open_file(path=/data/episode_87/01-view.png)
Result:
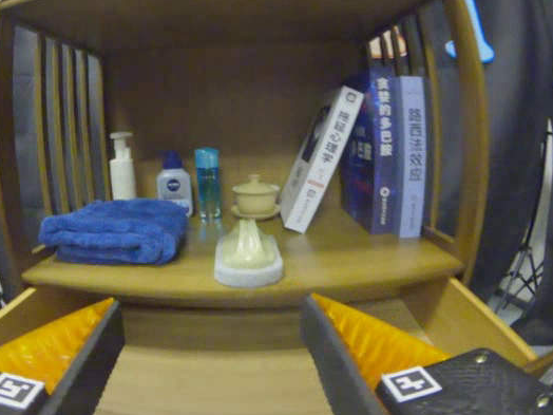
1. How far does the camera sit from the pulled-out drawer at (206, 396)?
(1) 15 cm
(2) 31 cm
2
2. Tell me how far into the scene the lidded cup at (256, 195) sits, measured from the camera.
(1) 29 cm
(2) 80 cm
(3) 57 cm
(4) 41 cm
3
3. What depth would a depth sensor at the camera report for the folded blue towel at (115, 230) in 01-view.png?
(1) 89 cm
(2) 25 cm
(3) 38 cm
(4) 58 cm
3
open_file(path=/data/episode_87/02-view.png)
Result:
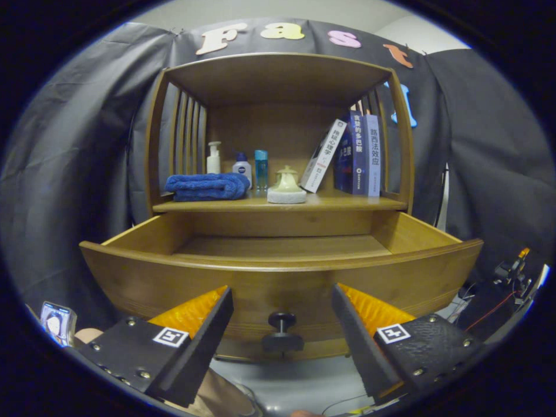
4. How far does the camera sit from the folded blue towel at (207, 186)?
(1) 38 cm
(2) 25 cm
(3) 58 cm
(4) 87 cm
1
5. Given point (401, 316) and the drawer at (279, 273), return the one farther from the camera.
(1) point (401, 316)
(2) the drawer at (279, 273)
2
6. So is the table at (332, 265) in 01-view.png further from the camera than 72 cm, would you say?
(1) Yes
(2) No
2
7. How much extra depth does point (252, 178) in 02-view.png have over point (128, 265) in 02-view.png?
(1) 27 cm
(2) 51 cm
2
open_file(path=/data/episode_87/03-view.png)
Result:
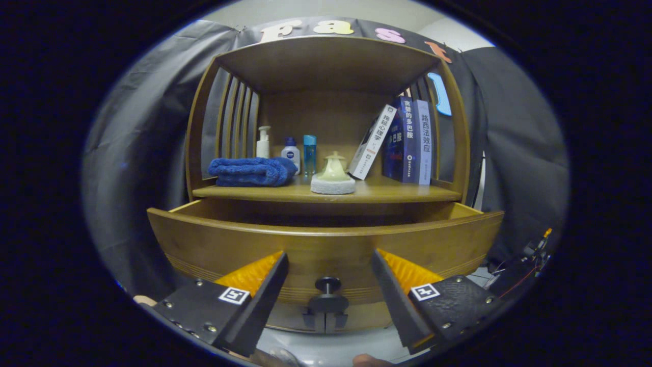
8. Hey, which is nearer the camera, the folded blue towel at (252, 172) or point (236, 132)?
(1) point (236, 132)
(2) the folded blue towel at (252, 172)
2
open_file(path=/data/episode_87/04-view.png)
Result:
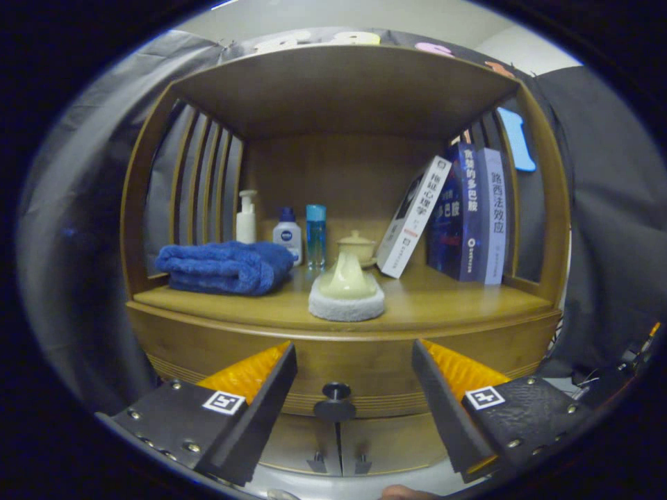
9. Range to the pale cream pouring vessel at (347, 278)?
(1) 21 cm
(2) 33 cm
1
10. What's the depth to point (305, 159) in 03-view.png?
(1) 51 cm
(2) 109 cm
1
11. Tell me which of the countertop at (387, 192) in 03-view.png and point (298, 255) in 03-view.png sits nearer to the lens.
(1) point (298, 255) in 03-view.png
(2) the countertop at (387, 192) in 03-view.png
1
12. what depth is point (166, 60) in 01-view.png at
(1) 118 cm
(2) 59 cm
2
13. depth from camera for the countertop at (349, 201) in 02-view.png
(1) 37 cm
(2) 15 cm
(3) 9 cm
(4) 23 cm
1
